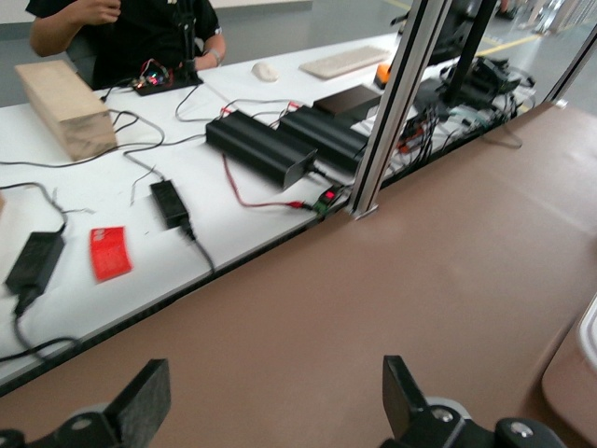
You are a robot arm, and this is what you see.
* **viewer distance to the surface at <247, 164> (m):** 0.82
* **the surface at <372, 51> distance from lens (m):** 1.51
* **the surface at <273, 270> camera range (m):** 0.65
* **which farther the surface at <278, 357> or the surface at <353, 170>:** surface at <353, 170>
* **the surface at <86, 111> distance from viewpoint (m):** 0.74
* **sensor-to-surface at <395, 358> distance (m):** 0.14
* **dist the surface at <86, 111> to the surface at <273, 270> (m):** 0.51
